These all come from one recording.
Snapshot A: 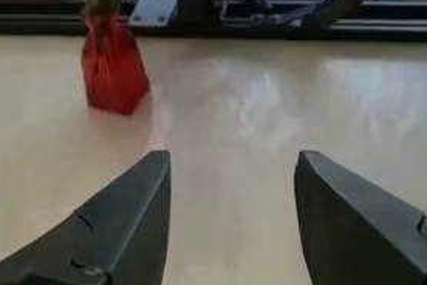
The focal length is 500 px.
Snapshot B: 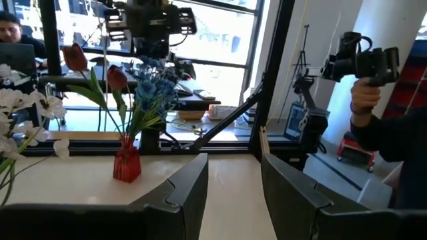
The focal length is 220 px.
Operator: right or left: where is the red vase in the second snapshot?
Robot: left
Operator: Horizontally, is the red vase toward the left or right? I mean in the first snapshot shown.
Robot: left
